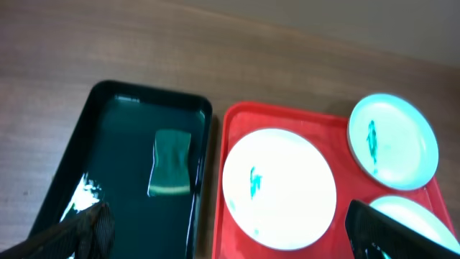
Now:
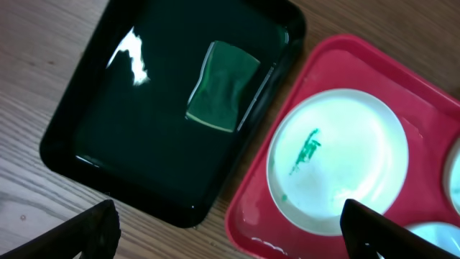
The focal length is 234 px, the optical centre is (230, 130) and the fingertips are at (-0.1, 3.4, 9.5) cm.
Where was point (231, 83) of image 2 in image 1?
[176, 155]
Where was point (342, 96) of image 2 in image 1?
[257, 136]
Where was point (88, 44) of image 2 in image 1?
[60, 164]
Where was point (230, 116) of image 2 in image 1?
[183, 175]
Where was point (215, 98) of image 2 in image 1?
[168, 167]
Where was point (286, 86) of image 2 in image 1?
[216, 146]
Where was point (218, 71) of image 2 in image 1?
[163, 149]
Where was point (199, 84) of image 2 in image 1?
[153, 166]
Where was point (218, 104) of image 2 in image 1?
[171, 170]
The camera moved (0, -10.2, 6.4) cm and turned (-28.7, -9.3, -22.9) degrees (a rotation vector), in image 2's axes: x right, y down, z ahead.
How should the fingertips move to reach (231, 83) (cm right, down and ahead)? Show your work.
Same point in image 1: (176, 155)
Lens distortion: small
Without the rotation = (176, 155) rotated by (28.7, 9.3, 22.9) degrees = (230, 19)
Shift in y = 19 - 83 = -64 px
Pixels from centre = 19 - 130 = -111 px
Depth = (focal length · move down - pixels from centre · move ahead) / shift = (234 · (-10.2) - (-111) · 6.4) / (-64) = (-2386.8 - (-710.4)) / (-64) = -1676.4 / (-64) = 26.2 cm
Right of the camera = (x - centre x) · depth / focal length = (231 - 230) · 26.2 / 234 = 0.1 cm
Down from the camera = (y - centre y) · depth / focal length = (83 - 130) · 26.2 / 234 = -5.3 cm
Offset = (right, down, depth) - fingertips = (0.1, -5.3, 26.2) - (-0.1, 3.4, 9.5) = (0.2, -8.7, 16.7) cm
Is that point where the fingertips would close? no
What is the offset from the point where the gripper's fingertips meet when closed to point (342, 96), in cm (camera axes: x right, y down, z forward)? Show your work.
Same point in image 1: (257, 136)
Lens distortion: small
Without the rotation = (257, 136) rotated by (28.7, 9.3, 22.9) degrees = (322, 32)
Shift in y = 32 - 96 = -64 px
Pixels from centre = 32 - 130 = -98 px
Depth = (focal length · move down - pixels from centre · move ahead) / shift = (234 · (-10.2) - (-98) · 6.4) / (-64) = (-2386.8 - (-627.2)) / (-64) = -1759.6 / (-64) = 27.5 cm
Right of the camera = (x - centre x) · depth / focal length = (342 - 230) · 27.5 / 234 = 13.2 cm
Down from the camera = (y - centre y) · depth / focal length = (96 - 130) · 27.5 / 234 = -4.0 cm
Offset = (right, down, depth) - fingertips = (13.2, -4.0, 27.5) - (-0.1, 3.4, 9.5) = (13.3, -7.4, 18.0) cm
Is that point where the fingertips would close? no
